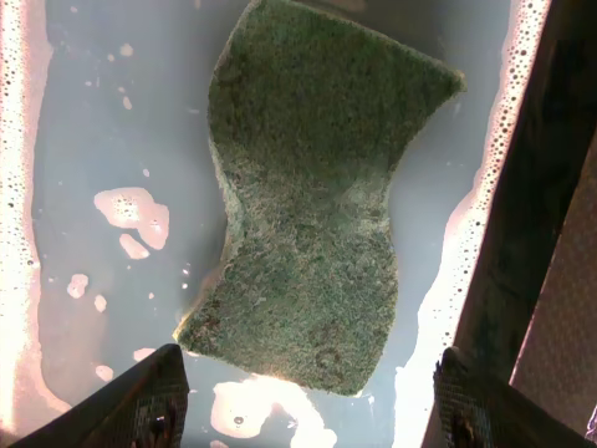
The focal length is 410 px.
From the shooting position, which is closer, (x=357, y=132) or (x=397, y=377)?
(x=357, y=132)

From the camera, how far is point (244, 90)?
0.131m

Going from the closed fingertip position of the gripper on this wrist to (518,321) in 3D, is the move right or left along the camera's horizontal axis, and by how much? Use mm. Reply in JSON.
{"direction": "right", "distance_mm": 70}

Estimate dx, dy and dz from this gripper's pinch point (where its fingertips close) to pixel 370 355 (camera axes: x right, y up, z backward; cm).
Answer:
(2.4, -1.4, -5.0)

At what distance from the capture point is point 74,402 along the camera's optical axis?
0.540ft

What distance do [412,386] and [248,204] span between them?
104mm

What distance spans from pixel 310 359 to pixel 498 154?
100mm

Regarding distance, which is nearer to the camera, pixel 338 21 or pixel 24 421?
pixel 338 21

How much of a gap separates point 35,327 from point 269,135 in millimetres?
115

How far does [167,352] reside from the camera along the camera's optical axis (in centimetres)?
8.7

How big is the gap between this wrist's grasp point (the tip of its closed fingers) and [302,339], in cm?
4.8

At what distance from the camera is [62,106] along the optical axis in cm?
13.6

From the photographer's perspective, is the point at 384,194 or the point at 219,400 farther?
the point at 219,400

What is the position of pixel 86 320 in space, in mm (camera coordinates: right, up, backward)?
(-80, -37, -155)

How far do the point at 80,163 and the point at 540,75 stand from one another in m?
0.159

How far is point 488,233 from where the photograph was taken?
148mm

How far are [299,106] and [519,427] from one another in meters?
0.105

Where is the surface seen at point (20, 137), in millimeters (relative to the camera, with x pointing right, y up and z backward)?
(-93, 29, -137)

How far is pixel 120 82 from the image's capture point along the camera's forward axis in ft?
0.444

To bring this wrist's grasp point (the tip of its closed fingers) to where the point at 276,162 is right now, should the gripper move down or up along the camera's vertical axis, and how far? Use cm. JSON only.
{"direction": "up", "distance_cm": 5.4}

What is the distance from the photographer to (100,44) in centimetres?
13.2

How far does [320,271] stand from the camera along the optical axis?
0.140 meters

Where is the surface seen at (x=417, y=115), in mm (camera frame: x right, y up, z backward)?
(40, 36, -133)

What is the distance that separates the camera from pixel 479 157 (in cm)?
14.5

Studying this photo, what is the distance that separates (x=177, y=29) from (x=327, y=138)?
0.061m
